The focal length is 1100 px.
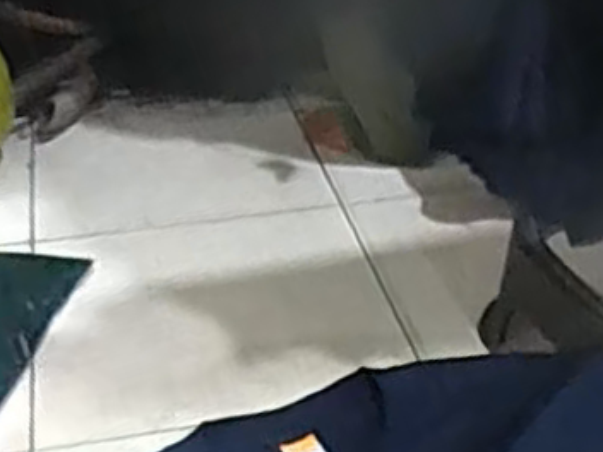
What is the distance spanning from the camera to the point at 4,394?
1.079 meters

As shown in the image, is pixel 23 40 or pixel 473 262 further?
pixel 23 40

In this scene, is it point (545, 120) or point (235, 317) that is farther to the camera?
point (235, 317)

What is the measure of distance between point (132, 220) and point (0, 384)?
13.77 inches

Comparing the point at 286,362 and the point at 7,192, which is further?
the point at 7,192

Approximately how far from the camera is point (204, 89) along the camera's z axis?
165.5 cm

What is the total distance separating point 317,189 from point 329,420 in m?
0.640

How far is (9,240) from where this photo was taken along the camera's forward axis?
1.330 m

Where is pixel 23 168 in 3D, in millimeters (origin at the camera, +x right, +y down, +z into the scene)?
(-378, -78, 1500)

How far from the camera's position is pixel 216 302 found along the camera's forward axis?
1211 millimetres

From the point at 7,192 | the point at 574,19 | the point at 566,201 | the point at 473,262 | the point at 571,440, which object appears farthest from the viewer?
the point at 7,192

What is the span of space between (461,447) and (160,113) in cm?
99.8

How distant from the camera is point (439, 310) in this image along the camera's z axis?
1279 millimetres

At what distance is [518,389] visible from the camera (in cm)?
82.6

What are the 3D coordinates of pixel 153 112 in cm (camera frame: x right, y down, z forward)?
(-22.4, -17.2, 167.1)

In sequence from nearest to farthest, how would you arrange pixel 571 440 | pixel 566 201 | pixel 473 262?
pixel 571 440, pixel 566 201, pixel 473 262

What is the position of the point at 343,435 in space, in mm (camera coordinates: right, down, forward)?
(31, 154, 808)

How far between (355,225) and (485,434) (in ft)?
1.923

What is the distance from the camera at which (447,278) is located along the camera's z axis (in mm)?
1298

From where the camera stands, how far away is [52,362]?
112.2 cm

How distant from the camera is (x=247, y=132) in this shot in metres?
1.661

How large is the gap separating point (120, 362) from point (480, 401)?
0.445m

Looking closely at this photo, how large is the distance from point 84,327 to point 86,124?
0.529 metres
